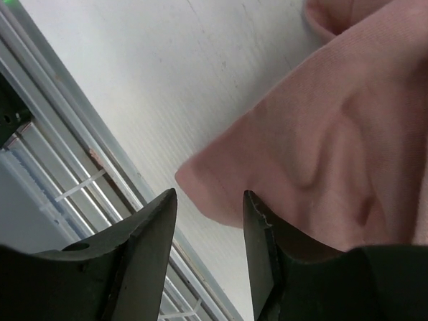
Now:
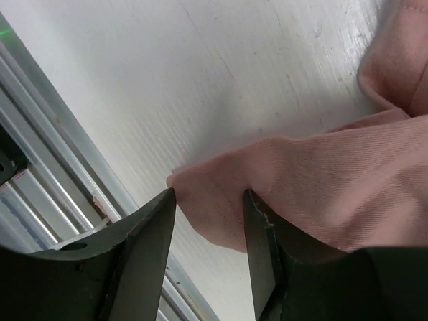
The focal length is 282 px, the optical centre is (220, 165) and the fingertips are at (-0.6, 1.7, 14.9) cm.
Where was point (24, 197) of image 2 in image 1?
[32, 151]
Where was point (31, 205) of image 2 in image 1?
[38, 158]
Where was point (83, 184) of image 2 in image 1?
[81, 136]
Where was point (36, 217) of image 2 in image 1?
[43, 169]
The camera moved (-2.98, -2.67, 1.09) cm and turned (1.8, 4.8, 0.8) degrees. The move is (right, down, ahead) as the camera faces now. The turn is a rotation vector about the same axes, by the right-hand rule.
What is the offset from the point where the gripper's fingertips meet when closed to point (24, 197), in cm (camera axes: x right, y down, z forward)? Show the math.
Same point in image 1: (32, 151)
Lens distortion: small
With the camera's turn undone = (32, 151) rotated by (-1.8, -4.8, -0.8) degrees = (-4, 162)
Parallax in y = 162 − 197 = -35 px
Pixels from centre = 162 − 165 = -3 px
Depth = (focal length × move down − pixels from centre × move ahead) ÷ parallax = (282 × (-2.67) − (-3) × 1.09) ÷ (-35) = (-752.94 − (-3.27)) ÷ (-35) = -749.67 ÷ (-35) = 21.4 cm
Right of the camera ≈ -15.1 cm
Down from the camera ≈ 2.5 cm
From the fingertips = (right, down, depth) − fingertips = (-15.1, 2.5, 21.4) − (-0.6, 1.7, 14.9) = (-14.5, 0.8, 6.5) cm
Between the fingers? no
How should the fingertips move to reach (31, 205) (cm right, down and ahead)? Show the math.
Same point in image 1: (38, 158)
Lens distortion: small
With the camera's turn undone = (38, 158) rotated by (-1.8, -4.8, -0.8) degrees = (3, 170)
Parallax in y = 170 − 205 = -35 px
Pixels from centre = 170 − 165 = 5 px
Depth = (focal length × move down − pixels from centre × move ahead) ÷ parallax = (282 × (-2.67) − 5 × 1.09) ÷ (-35) = (-752.94 − 5.45) ÷ (-35) = -758.39 ÷ (-35) = 21.7 cm
Right of the camera ≈ -14.7 cm
Down from the camera ≈ 3.2 cm
From the fingertips = (right, down, depth) − fingertips = (-14.7, 3.2, 21.7) − (-0.6, 1.7, 14.9) = (-14.1, 1.5, 6.8) cm
Between the fingers? no
